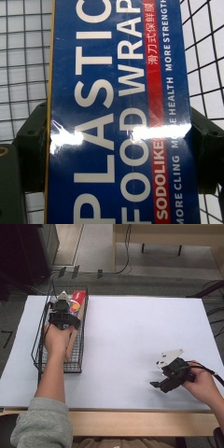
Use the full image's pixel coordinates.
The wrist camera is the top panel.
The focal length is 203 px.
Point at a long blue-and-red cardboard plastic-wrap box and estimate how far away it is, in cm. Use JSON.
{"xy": [119, 112], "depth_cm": 7.0}
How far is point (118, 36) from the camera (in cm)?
7.4
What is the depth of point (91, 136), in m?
0.07
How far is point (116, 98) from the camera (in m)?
0.07
